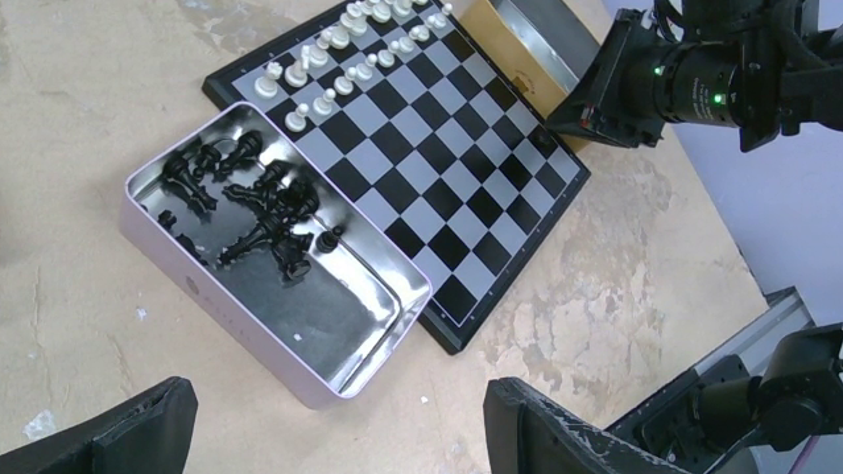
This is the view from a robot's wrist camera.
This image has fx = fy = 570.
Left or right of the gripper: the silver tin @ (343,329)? left
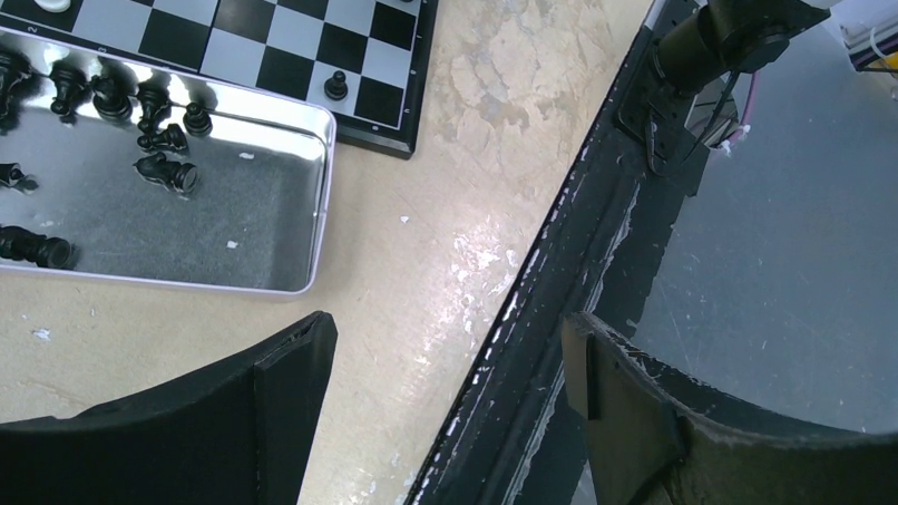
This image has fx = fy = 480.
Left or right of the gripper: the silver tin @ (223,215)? left
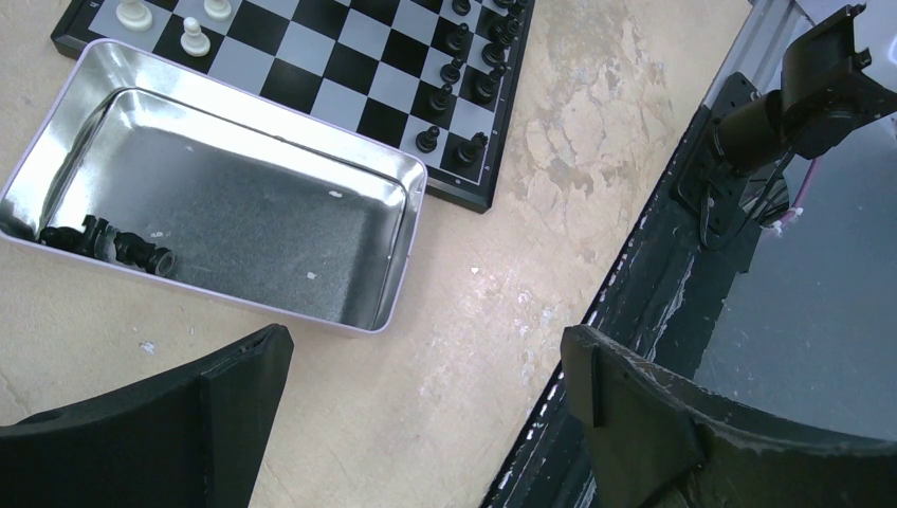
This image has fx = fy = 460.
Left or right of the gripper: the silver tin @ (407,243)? left
